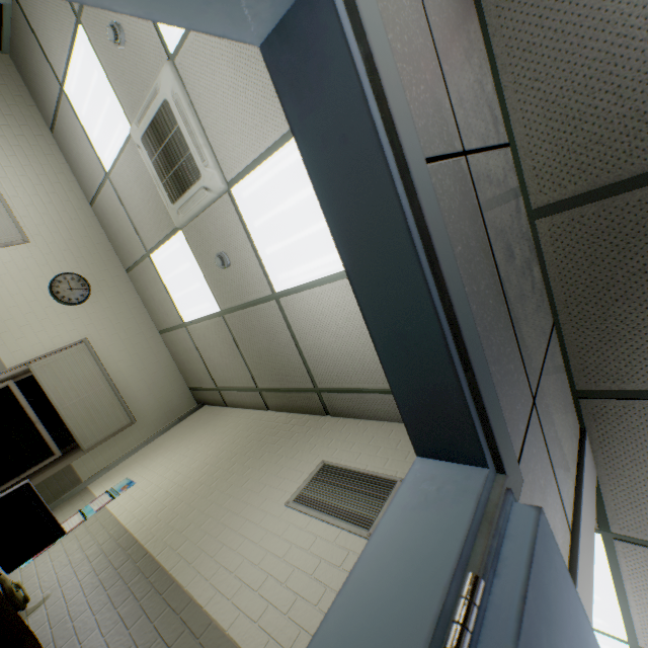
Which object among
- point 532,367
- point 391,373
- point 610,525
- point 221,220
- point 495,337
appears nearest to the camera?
point 391,373

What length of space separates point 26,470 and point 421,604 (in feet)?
16.9

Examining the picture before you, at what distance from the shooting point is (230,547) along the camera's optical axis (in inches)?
83.3

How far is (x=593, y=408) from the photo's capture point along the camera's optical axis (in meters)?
1.74

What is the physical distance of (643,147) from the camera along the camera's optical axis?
4.10 feet

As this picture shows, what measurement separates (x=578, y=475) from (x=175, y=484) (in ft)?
10.5

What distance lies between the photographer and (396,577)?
647 millimetres

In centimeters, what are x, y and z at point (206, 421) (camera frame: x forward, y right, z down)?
(441, -161, 133)

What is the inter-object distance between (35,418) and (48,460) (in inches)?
21.2

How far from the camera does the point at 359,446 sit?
102 inches

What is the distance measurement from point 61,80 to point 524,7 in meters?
4.69

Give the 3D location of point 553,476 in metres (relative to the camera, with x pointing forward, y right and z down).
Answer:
(1.28, 0.91, 0.60)

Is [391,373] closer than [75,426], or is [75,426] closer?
[391,373]

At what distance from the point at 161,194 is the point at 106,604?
3.34 m

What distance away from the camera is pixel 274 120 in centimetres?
219

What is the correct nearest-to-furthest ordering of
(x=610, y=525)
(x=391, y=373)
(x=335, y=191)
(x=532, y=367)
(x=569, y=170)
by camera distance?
(x=335, y=191) → (x=391, y=373) → (x=532, y=367) → (x=569, y=170) → (x=610, y=525)

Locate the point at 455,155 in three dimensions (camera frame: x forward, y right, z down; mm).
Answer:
(960, 388, -499)

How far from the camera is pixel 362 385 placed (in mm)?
2746

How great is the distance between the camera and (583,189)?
1404 mm

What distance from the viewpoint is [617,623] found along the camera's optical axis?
7.25ft

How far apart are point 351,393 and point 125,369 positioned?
3566 mm

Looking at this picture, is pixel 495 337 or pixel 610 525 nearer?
pixel 495 337

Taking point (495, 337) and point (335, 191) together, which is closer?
point (335, 191)
